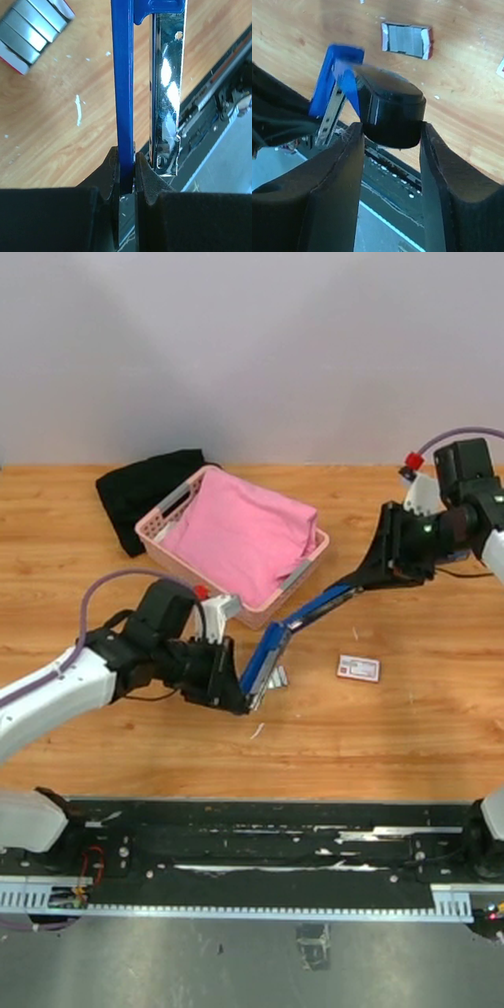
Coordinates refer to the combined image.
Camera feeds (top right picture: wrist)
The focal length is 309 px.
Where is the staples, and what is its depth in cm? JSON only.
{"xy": [406, 39], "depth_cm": 38.4}
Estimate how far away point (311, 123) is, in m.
0.351
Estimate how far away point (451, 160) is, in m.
0.095
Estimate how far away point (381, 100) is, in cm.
13.6
